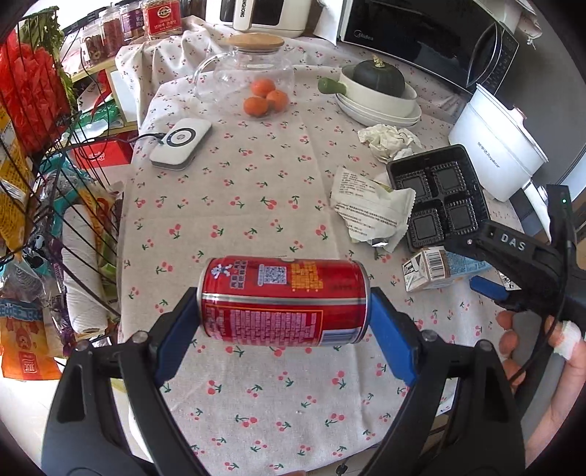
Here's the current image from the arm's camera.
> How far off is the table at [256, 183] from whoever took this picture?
25.7 centimeters
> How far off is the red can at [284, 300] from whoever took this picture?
10.1 centimeters
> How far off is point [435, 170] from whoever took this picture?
21.9 centimeters
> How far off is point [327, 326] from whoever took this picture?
10.1 centimeters
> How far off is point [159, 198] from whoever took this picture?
23.1 centimeters
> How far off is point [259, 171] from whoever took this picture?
26.7 centimeters
